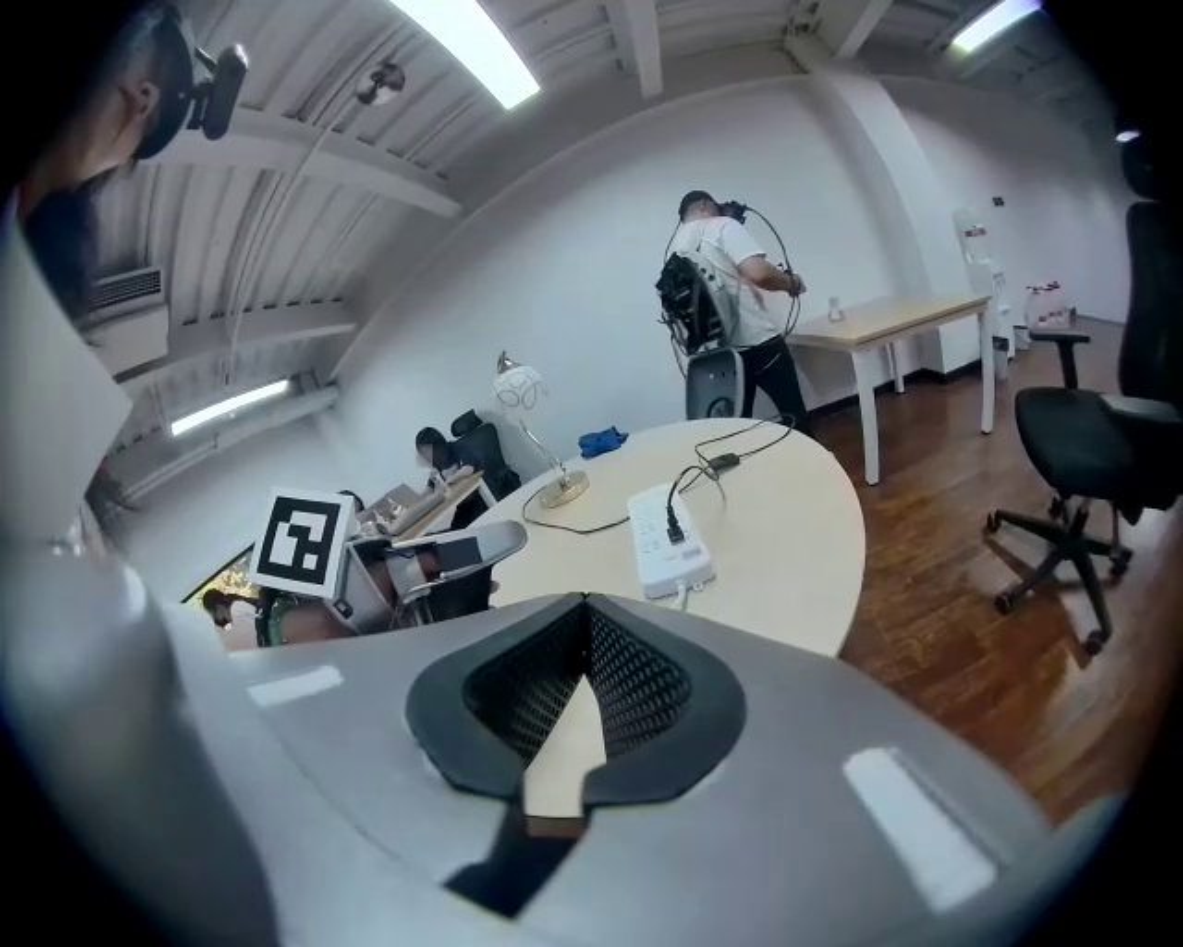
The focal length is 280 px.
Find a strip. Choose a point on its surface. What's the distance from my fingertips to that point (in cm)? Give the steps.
Where the fingertips would meet: at (574, 597), depth ≈ 10.7 cm
Strip: at (662, 539), depth ≈ 35.5 cm
Forward = object depth - fingertip depth = 35.5 - 10.7 = 24.8 cm
Right of the fingertips ≈ 10.0 cm
Down from the fingertips ≈ 4.4 cm
Distance = √(forward² + right² + down²) = √(24.8² + 10.0² + 4.4²) = 27.1 cm
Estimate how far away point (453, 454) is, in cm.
181.8
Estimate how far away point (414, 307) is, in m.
1.973
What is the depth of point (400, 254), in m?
1.776
